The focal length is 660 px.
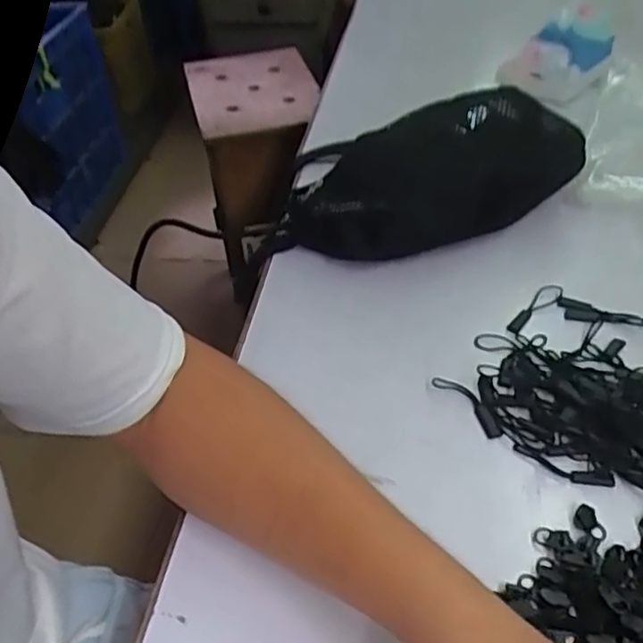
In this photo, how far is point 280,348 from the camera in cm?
48.8

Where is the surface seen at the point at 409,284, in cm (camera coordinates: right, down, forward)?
(6.9, -2.9, 52.1)

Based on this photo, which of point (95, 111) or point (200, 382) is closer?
point (200, 382)

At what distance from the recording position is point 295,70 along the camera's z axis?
51.10 inches

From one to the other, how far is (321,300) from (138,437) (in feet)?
0.656

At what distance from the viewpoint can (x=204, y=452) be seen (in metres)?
0.350

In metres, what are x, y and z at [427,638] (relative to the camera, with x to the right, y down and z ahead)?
(0.042, 0.125, 0.261)

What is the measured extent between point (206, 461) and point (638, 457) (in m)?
0.254

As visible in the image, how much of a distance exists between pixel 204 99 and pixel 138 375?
1031 millimetres

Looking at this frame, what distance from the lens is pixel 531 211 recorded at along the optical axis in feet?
1.821

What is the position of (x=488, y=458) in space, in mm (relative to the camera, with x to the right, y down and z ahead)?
(104, 86, 413)

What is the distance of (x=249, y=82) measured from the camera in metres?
1.280

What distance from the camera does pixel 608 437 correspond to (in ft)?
1.327

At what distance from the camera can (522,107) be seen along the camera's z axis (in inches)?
23.16

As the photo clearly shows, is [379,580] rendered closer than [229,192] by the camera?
Yes

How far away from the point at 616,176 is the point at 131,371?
45.1cm

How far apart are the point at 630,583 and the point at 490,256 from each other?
276 millimetres

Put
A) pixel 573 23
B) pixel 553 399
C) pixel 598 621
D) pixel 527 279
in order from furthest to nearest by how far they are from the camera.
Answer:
pixel 573 23
pixel 527 279
pixel 553 399
pixel 598 621

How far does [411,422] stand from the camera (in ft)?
1.430

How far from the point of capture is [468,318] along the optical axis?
0.492 meters

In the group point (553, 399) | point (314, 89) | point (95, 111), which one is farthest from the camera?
point (95, 111)

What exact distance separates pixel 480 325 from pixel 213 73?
1.034 m
